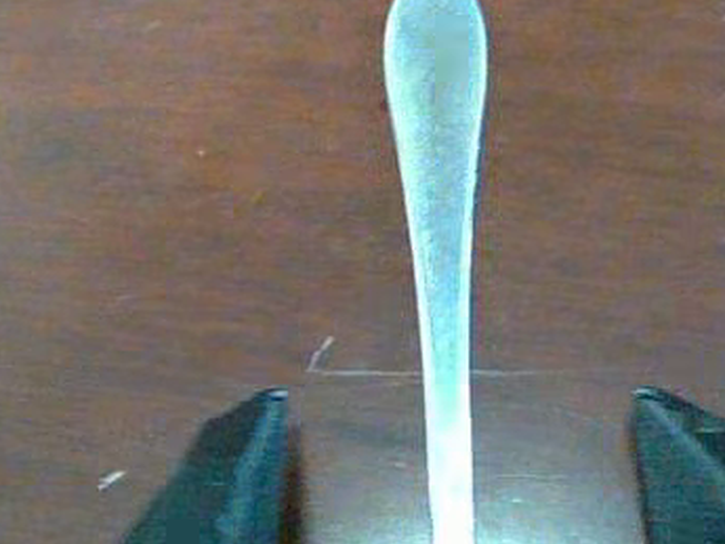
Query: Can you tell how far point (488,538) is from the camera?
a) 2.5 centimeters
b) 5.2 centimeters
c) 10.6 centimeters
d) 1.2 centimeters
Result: c
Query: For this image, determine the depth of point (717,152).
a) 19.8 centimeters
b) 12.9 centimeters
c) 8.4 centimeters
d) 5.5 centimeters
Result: b
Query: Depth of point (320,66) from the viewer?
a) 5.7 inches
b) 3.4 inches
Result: a
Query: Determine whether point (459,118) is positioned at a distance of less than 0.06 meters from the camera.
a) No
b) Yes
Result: a
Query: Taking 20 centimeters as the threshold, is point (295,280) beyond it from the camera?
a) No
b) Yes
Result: a
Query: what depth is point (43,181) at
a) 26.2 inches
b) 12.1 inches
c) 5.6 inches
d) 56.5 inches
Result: c
